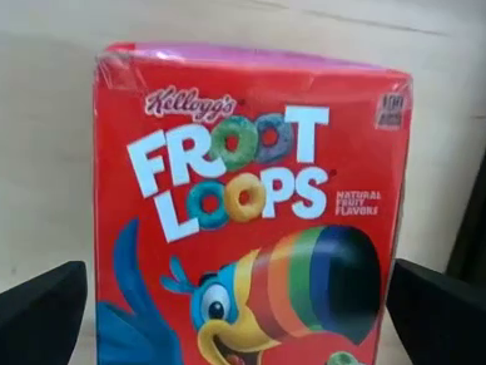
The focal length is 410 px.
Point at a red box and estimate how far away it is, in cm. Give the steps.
Pixel: (252, 137)
Opposite edges: (95, 242), (393, 242)
Span in the image = 393 - 95 = 298 px
Actual span ~ 7.2 cm
Distance from the camera = focal length * actual span / span in the image = 410 * 7.2 / 298 = 9.9 cm
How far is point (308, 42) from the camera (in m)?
0.125
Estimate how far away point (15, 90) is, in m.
0.121
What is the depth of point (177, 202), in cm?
9.3
